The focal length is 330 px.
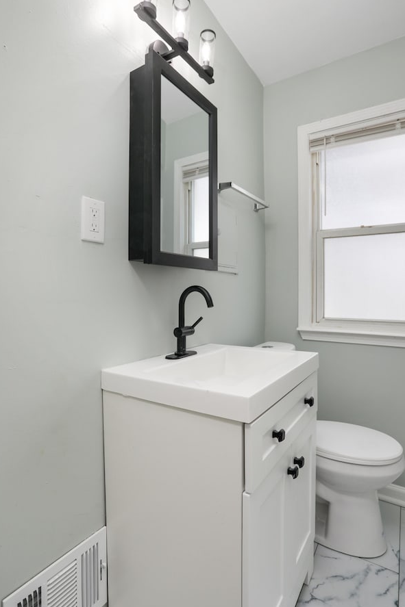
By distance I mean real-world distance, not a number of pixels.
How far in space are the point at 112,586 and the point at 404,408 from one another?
1603 millimetres

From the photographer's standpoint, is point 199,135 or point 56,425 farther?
point 199,135

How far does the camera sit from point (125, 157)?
3.61ft

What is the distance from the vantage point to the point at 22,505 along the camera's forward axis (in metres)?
0.81

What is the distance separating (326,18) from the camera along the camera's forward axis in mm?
1681

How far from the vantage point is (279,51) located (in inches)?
75.2

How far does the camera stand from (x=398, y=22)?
5.58ft

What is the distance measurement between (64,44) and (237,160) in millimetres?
1111

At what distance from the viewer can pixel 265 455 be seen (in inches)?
32.4

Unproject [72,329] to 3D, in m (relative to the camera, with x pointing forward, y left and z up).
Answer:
(0.93, 0.36, -0.07)

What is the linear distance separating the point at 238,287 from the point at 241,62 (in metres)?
1.30

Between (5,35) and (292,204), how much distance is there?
1.70 m

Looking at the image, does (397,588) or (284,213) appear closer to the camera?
(397,588)

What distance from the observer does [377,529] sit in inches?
56.6

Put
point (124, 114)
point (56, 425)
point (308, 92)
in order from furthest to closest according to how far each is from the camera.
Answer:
point (308, 92), point (124, 114), point (56, 425)

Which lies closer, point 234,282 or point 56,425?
point 56,425

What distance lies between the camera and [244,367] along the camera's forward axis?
1.38 metres

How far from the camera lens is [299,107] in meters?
2.09

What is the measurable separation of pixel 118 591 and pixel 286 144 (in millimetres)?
2338

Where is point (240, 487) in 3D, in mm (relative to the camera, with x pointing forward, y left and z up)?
(746, -85, -412)

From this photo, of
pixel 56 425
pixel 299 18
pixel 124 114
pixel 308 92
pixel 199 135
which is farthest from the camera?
pixel 308 92

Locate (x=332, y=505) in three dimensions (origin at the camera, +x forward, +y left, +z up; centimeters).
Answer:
(149, -58, -90)

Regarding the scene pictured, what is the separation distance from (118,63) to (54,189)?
52cm
